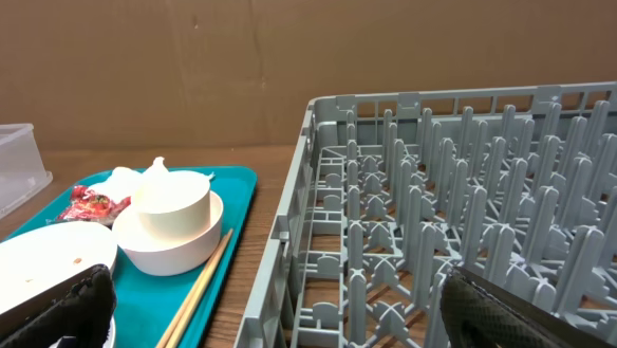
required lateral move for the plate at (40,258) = left
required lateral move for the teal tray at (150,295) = left
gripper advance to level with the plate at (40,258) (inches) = 9
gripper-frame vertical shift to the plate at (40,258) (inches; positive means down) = 8
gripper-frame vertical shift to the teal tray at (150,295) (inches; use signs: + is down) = 7
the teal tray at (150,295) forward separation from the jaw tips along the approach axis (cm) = 18
